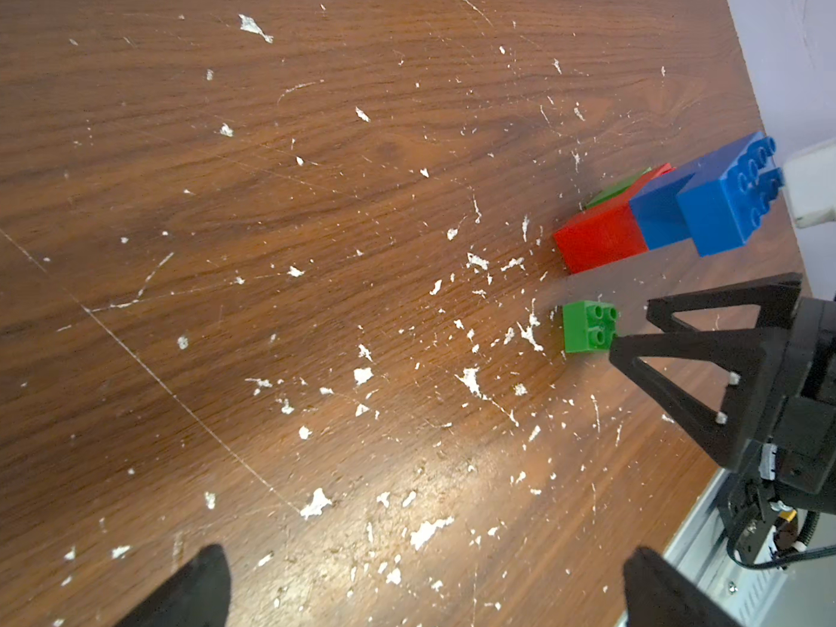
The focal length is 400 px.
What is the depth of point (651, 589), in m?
0.079
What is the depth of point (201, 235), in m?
0.173
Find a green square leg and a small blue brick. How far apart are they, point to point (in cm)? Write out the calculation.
Green square leg: pixel (587, 317), depth ≈ 27.4 cm
Small blue brick: pixel (726, 197), depth ≈ 18.3 cm
Offset across the image ≈ 5.9 cm
Depth offset = 27.4 − 18.3 = 9.1 cm
Straight-line distance = √(offset across the image² + depth offset²) = √(5.9² + 9.1²) = 10.8 cm
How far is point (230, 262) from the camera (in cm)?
17.8
